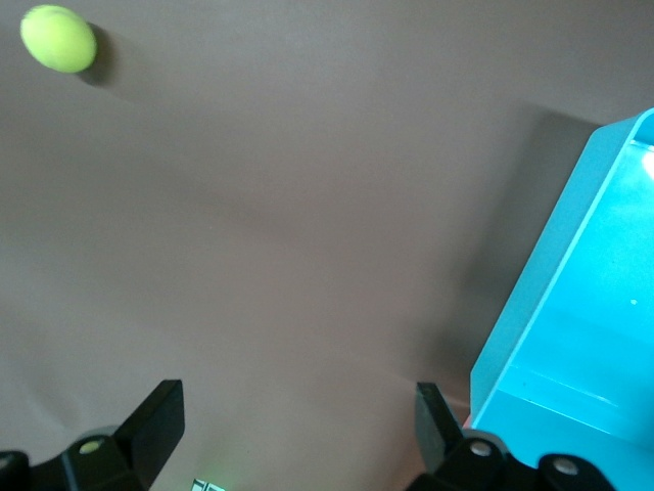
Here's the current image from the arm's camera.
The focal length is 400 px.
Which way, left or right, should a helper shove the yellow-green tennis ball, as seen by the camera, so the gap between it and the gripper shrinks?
right
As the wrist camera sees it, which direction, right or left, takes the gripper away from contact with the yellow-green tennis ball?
right
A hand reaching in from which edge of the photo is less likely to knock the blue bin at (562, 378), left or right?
left
